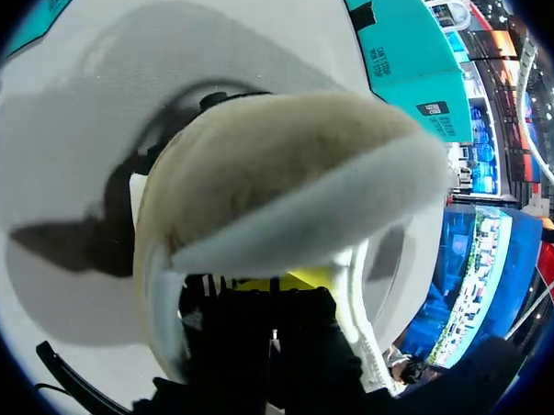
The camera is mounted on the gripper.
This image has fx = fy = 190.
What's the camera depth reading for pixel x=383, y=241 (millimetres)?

It's 251 millimetres away.

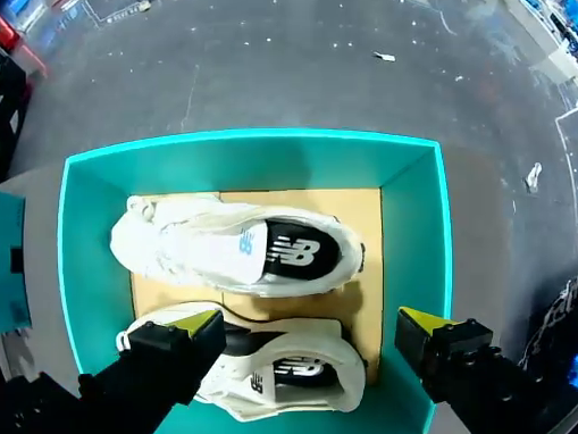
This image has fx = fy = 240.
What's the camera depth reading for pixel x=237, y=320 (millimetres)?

It's 272 millimetres away.

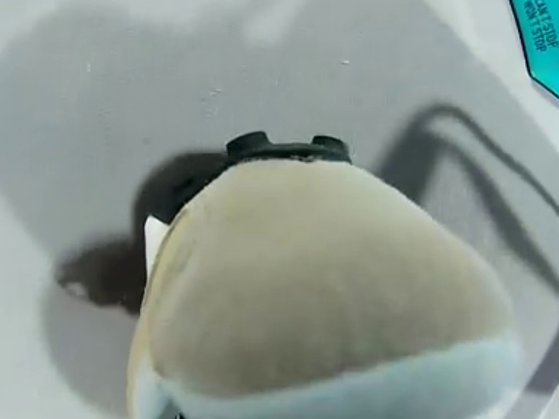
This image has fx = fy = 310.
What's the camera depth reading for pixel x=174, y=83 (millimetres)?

It's 125 millimetres away.

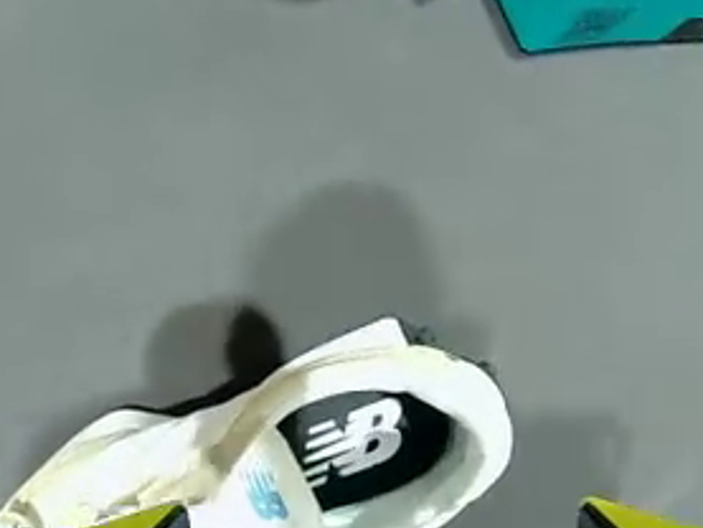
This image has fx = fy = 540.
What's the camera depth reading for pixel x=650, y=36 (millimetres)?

It's 329 millimetres away.

